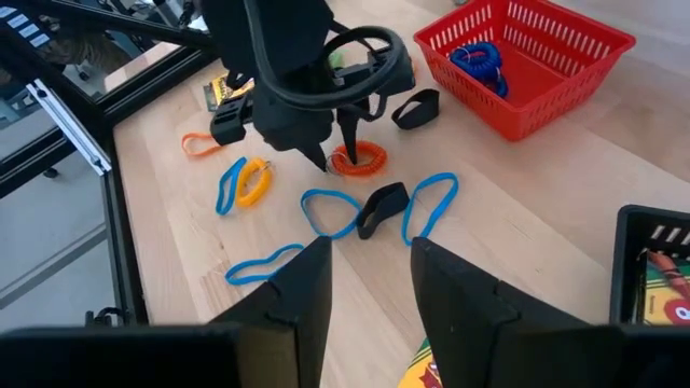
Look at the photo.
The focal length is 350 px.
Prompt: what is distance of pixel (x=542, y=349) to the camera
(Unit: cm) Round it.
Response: 5

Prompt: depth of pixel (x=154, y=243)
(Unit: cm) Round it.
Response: 39

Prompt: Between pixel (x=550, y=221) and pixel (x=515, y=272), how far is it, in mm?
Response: 51

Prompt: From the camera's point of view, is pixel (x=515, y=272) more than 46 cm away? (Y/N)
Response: N

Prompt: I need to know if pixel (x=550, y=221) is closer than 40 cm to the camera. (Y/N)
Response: Y

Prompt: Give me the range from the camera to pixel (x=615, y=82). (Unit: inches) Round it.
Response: 13

